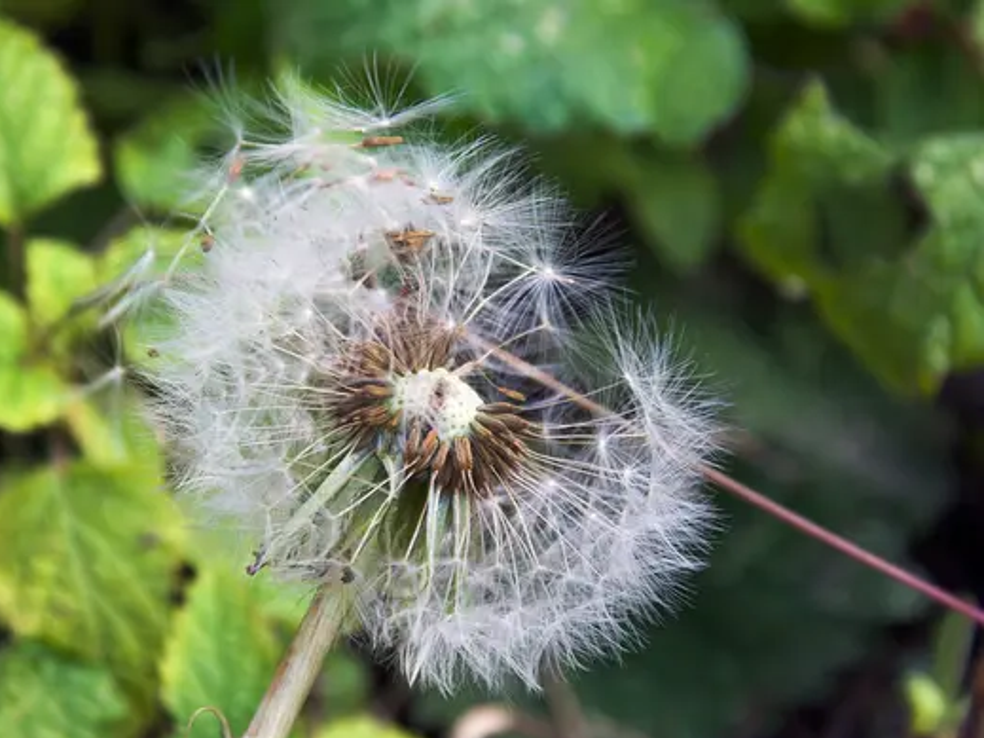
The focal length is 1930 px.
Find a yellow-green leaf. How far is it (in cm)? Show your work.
Location: (84, 566)
Opposite edges: (16, 479), (154, 689)
Size in pixels = √((154 - 16)² + (689 - 479)²) = 251 px
Real size ≈ 2.2 cm
Depth = focal length × real size / size in pixels = 1930 × 2.2 / 251 = 16.9 cm
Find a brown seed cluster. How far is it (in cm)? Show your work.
Location: (416, 433)
Opposite edges: (346, 353), (514, 475)
Size in pixels = √((514 - 346)² + (475 - 353)²) = 208 px
Real size ≈ 1.5 cm
Depth = focal length × real size / size in pixels = 1930 × 1.5 / 208 = 13.9 cm
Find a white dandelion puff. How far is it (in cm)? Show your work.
Location: (429, 393)
Opposite edges: (230, 160), (628, 644)
Size in pixels = √((628 - 230)² + (644 - 160)²) = 627 px
Real size ≈ 4.6 cm
Depth = focal length × real size / size in pixels = 1930 × 4.6 / 627 = 14.2 cm
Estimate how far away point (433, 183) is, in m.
0.145
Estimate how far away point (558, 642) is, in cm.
14.0
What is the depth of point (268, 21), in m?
0.198
